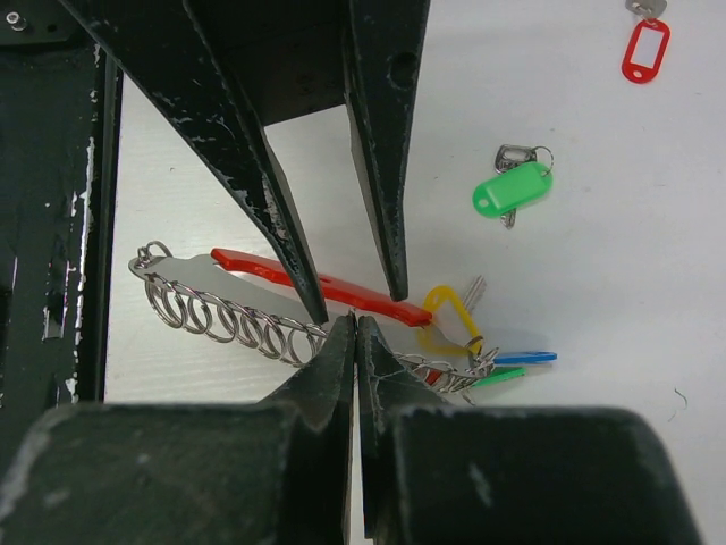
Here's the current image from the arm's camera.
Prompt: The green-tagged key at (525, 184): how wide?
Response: 2.1 cm

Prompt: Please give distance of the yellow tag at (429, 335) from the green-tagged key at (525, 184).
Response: 10.4 cm

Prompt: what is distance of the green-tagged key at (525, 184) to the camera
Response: 25.4 cm

